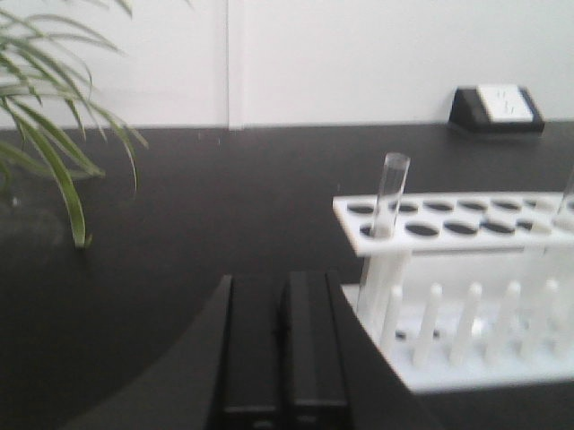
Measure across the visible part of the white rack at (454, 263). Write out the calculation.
Actual size: about 14.3 cm
Edges: (452, 193), (458, 387)
Size in the image = sqrt((458 - 452)^2 + (387 - 193)^2) = 194 px
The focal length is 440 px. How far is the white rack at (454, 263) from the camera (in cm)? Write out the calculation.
Depth = focal length * actual size / size in the image = 440 * 14.3 / 194 = 32.4 cm
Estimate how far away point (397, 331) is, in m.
0.330
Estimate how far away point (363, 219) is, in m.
0.319
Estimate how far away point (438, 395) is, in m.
0.296
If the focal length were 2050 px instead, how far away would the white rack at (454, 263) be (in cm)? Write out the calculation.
Depth = focal length * actual size / size in the image = 2050 * 14.3 / 194 = 151.1 cm
